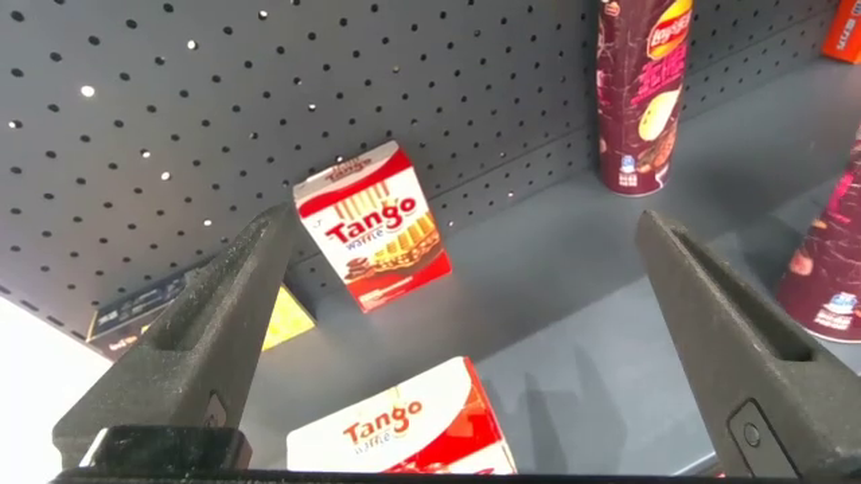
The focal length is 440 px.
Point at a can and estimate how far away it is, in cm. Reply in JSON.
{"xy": [643, 26], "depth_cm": 32.4}
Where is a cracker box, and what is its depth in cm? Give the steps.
Position in the image: (366, 215)
Opposite edges: (322, 252), (425, 203)
Size in pixels = √((425 − 322)² + (252 − 203)²) = 114 px
Physical size ≈ 9.4 cm
Depth = focal length × physical size / size in pixels = 440 × 9.4 / 114 = 36.3 cm
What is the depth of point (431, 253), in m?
0.411
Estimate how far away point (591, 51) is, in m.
0.405
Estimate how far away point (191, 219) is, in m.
0.356
